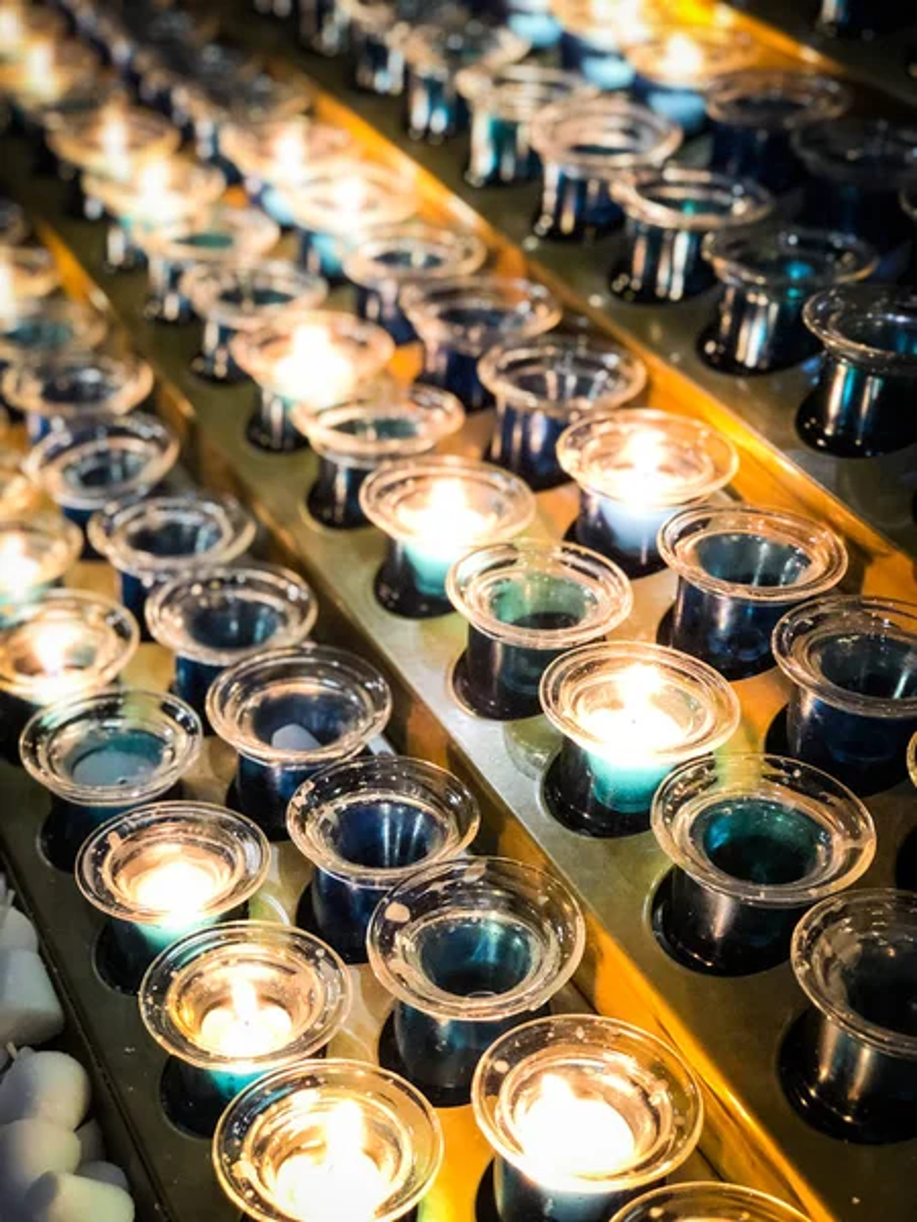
the candle holder rim at <775, 787> depth (inches): 32
farther from viewpoint point <651, 1045> vs point <842, 363>: point <842, 363>
est. distance the glass candle holder at <469, 962> to point <842, 363> (inches): 10
